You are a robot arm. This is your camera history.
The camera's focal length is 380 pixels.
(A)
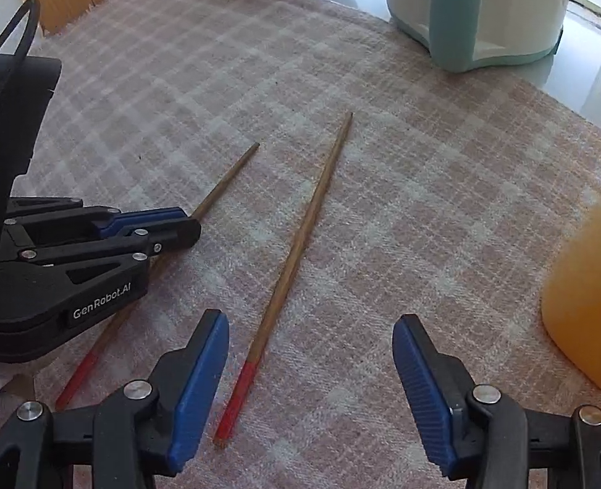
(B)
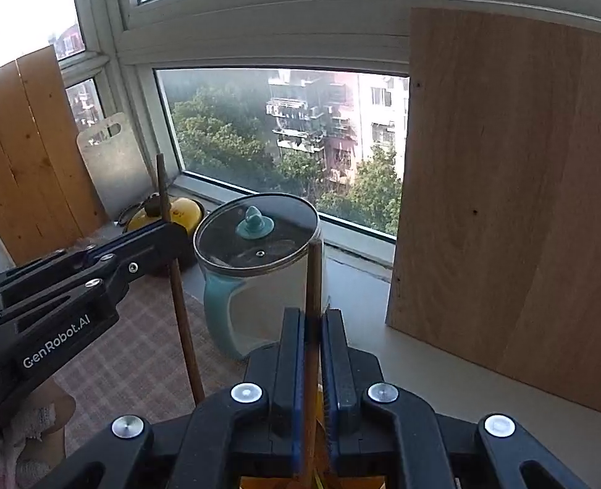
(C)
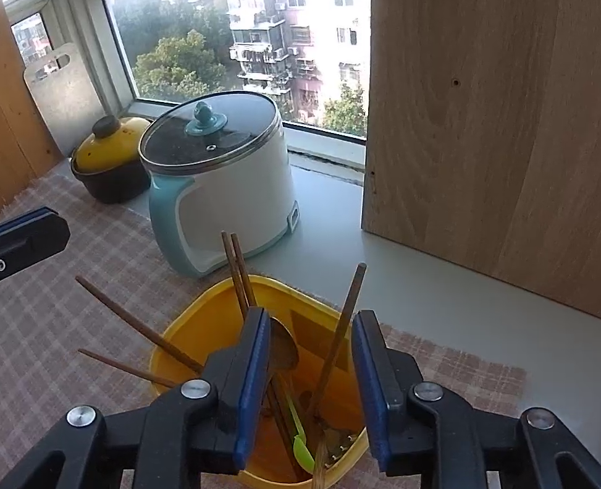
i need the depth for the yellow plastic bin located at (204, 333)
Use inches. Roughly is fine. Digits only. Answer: 11
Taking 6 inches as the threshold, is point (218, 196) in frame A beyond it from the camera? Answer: Yes
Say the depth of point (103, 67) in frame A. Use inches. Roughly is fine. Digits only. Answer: 14
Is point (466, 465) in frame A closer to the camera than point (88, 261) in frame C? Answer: Yes
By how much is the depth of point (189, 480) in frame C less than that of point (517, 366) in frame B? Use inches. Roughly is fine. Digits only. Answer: 14
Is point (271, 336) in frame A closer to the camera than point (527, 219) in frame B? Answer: Yes
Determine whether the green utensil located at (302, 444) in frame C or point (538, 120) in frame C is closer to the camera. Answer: green utensil located at (302, 444) in frame C
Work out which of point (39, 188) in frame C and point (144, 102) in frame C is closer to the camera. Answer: point (39, 188) in frame C
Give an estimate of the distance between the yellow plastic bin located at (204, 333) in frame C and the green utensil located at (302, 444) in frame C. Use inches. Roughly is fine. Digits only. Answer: 4
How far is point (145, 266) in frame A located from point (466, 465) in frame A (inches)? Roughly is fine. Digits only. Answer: 6
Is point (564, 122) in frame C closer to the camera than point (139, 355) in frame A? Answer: No
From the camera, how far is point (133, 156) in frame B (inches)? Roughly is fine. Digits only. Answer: 33
